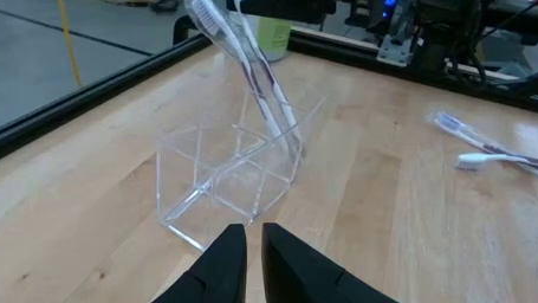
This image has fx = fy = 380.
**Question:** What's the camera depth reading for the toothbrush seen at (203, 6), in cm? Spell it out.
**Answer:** Thirty-two centimetres

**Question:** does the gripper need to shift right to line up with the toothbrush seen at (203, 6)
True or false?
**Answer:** False

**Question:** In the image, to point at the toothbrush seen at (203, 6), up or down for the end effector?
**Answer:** Up

